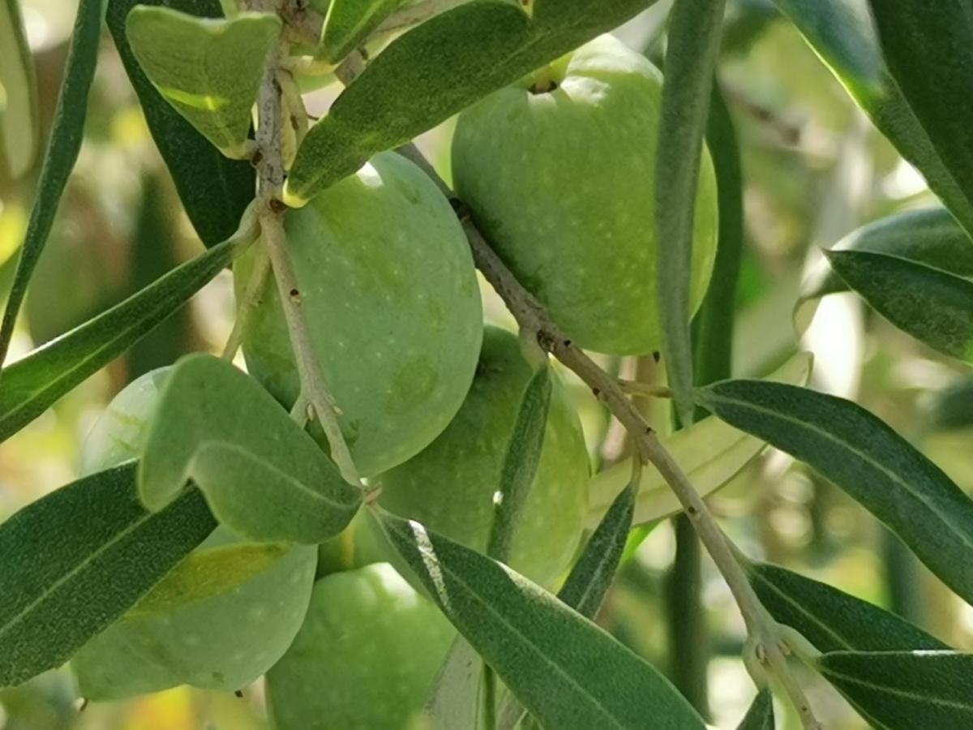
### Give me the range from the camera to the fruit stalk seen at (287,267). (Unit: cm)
17.7 centimetres.

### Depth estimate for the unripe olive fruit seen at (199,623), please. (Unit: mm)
187 millimetres.

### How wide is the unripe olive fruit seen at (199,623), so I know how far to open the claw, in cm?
2.3 centimetres.

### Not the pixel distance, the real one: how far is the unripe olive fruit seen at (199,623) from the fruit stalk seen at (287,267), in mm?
33 millimetres.

